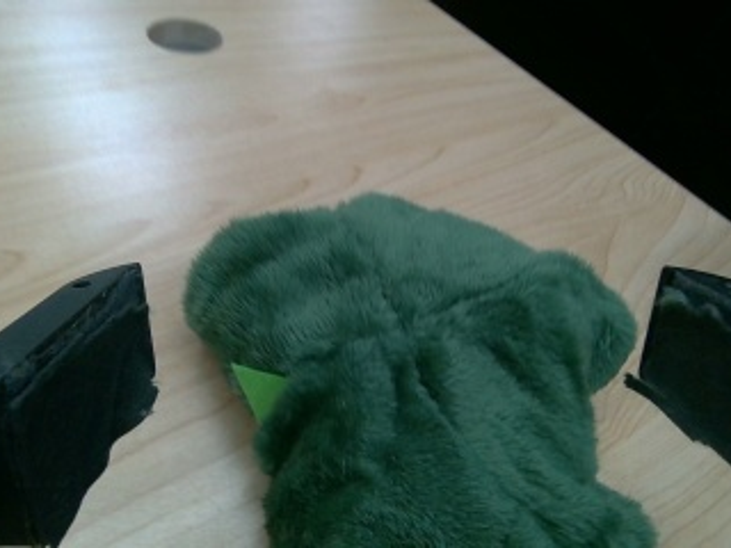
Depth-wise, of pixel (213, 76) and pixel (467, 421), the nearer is pixel (467, 421).
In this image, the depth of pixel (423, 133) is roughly 31.7 cm.
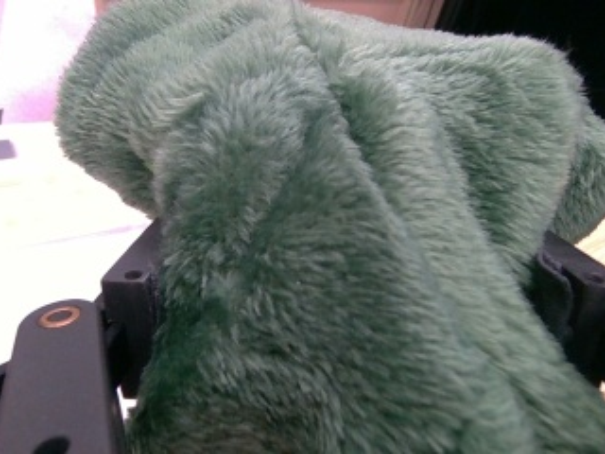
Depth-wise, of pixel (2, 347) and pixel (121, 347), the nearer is pixel (121, 347).
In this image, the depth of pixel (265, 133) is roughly 6.9 cm.
